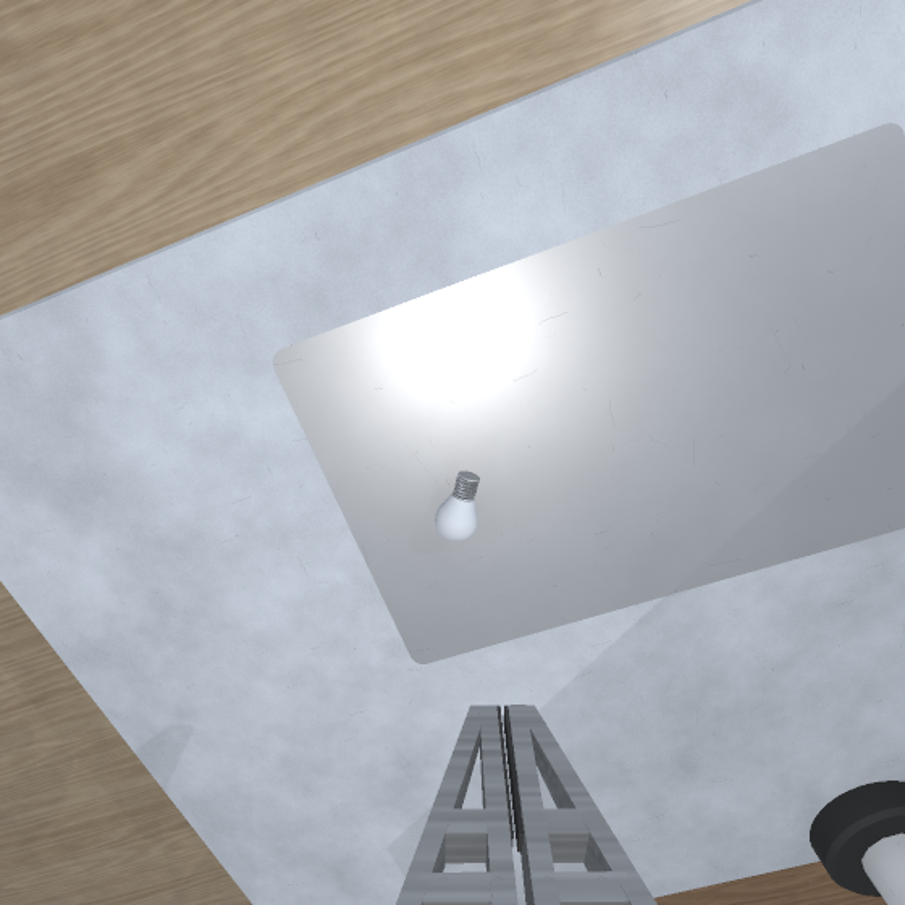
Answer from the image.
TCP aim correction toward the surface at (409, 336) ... Left by 2.9 cm / up by 3.5 cm
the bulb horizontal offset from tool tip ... Left by 0.5 cm
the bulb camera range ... 25.4 cm
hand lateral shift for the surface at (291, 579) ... Left by 10.1 cm
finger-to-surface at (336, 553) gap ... 20.2 cm
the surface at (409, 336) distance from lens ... 24.3 cm
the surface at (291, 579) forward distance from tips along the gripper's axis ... 16.6 cm
